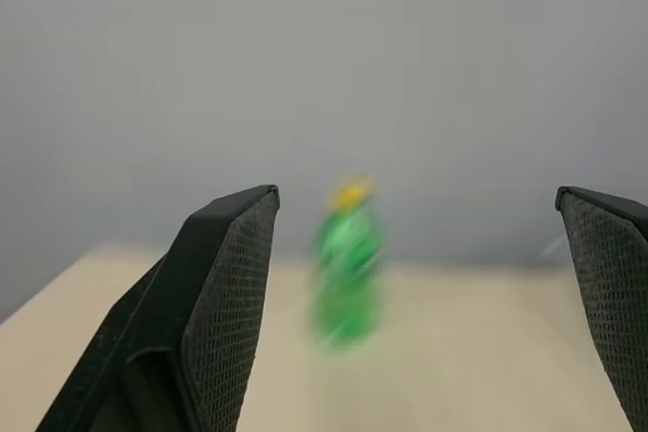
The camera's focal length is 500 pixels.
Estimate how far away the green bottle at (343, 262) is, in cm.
50.8
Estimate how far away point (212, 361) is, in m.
0.066
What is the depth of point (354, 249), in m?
0.475
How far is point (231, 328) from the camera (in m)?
0.073
